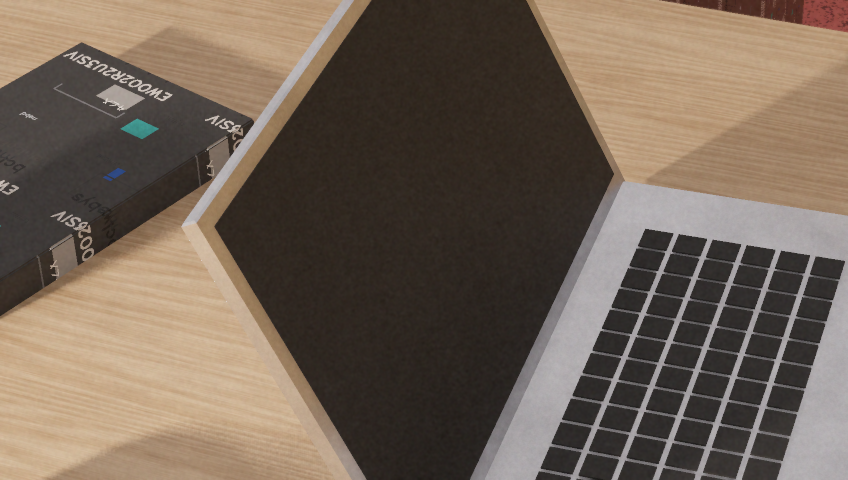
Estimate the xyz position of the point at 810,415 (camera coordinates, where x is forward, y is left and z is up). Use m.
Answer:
(1.129, -0.192, -0.087)

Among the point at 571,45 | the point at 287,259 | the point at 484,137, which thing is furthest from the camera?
the point at 571,45

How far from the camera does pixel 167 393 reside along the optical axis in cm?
118.1

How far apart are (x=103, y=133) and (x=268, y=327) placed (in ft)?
1.322

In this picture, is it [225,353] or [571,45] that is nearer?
[225,353]

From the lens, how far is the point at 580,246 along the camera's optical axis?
1.238m

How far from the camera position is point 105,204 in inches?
50.56

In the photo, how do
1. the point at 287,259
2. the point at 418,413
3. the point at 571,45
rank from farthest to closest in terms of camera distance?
the point at 571,45 > the point at 418,413 > the point at 287,259

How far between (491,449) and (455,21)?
22.4 cm

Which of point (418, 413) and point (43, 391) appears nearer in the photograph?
point (418, 413)

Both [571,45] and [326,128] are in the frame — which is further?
[571,45]

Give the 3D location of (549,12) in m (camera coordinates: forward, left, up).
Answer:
(1.481, -0.082, 0.148)

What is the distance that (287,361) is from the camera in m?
0.980

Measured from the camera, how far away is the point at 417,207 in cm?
109.9

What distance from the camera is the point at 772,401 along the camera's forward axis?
1.137 m

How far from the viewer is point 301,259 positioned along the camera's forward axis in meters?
1.005

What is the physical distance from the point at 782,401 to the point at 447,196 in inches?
7.74

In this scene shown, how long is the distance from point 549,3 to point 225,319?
1.242 feet

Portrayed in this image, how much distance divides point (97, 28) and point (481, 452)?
515 millimetres

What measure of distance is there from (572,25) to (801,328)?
353 millimetres

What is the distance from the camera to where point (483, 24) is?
1196 mm

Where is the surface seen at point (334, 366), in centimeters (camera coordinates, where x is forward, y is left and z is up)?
(100.9, 4.0, -5.6)

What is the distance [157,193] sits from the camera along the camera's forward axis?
1306 millimetres
